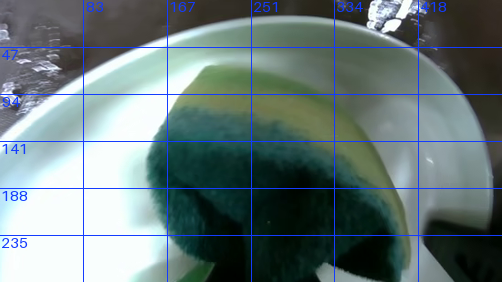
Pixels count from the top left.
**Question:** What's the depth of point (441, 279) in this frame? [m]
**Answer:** 0.144

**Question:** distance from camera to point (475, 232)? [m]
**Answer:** 0.113

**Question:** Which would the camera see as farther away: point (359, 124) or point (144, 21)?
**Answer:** point (359, 124)

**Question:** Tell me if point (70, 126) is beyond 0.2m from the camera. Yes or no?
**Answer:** no

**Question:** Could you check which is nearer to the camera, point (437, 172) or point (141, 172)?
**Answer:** point (141, 172)

